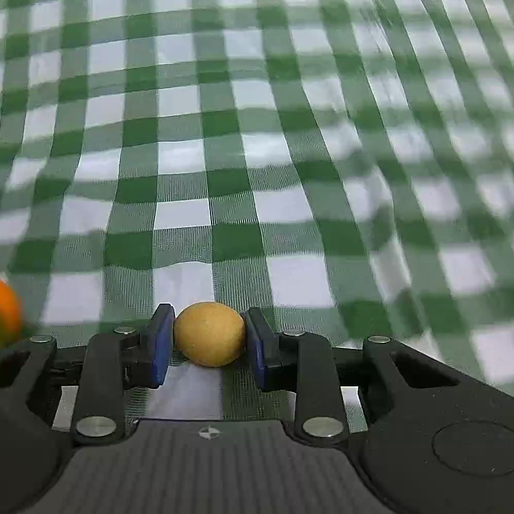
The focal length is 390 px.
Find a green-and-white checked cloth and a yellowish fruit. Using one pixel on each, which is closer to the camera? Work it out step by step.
Green-and-white checked cloth: pixel (347, 111), depth ≈ 27.3 cm
Yellowish fruit: pixel (210, 331), depth ≈ 12.4 cm
Comparison: 12.4 < 27.3
Closer to the camera: yellowish fruit
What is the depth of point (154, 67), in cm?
30.3
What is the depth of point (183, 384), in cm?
13.0
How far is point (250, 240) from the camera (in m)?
0.194
